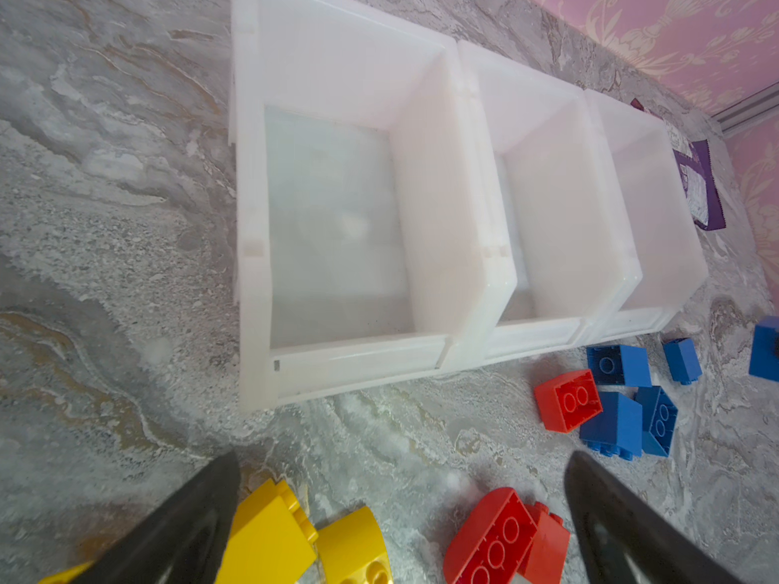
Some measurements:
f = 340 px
Q1. Sweeping a vertical line from the image's left edge toward its right, would it reach the yellow lego at (271, 553) before the red lego at (567, 397)?
A1. yes

Q2. Shifting the yellow lego at (271, 553) which way, left or right in the camera view, would widen the horizontal gap between it and the red lego at (567, 397)?
A2. left

